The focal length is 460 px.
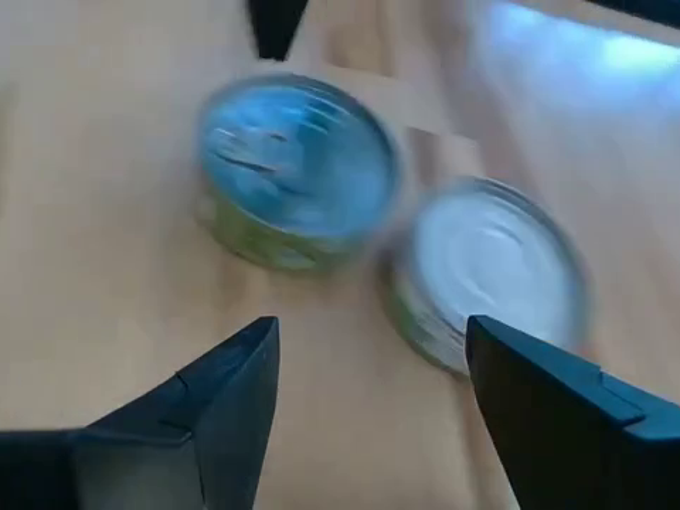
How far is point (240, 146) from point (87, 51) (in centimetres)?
10.5

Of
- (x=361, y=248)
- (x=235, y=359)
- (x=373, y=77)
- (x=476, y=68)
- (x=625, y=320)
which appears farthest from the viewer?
(x=476, y=68)

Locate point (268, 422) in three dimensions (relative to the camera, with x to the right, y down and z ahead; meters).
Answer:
(-0.014, 0.034, 0.093)

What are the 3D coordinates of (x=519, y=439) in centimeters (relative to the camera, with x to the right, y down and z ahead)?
(3.2, 3.3, 8.3)

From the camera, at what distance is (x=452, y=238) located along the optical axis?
190 mm

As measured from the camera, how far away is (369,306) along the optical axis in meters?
0.201

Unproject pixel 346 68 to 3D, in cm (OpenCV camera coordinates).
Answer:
(0.4, -11.2, 27.5)

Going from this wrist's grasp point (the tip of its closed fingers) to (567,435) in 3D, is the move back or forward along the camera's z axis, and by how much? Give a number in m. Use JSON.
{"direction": "back", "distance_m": 0.041}

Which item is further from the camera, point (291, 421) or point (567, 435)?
point (291, 421)

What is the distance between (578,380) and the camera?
0.072 m

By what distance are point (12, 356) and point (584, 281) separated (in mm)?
221

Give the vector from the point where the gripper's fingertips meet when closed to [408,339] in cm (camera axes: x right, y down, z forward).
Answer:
(1.9, 1.7, 8.6)

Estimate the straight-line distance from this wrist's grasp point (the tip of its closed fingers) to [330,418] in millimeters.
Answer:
78

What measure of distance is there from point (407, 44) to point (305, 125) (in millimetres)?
145

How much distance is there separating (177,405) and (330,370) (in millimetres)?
122

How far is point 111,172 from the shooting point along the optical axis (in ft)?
0.637

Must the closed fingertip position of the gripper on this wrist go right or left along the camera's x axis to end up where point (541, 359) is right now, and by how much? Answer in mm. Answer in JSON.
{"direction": "right", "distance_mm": 26}

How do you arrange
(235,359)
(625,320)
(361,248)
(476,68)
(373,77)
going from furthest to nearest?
(476,68) → (373,77) → (625,320) → (361,248) → (235,359)

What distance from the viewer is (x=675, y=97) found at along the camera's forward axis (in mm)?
387

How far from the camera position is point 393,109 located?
269mm

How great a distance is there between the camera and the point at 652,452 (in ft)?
0.173

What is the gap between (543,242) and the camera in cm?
20.3

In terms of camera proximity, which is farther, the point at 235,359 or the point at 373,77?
the point at 373,77

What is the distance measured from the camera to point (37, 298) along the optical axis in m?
0.161

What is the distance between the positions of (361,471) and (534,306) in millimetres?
93

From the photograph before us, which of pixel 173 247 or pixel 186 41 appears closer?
pixel 173 247

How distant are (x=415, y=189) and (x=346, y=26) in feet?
0.426
